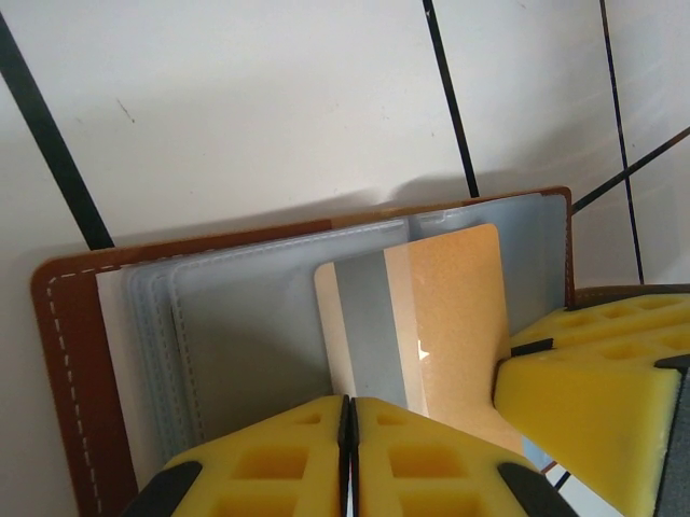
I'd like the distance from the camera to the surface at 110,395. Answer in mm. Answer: 73 millimetres
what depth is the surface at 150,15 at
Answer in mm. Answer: 79 millimetres
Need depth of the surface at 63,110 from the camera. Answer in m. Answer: 0.07 metres
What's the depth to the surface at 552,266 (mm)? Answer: 139 millimetres
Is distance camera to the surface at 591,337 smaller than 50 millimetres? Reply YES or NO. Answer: NO
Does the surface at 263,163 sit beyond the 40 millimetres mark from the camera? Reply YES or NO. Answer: YES
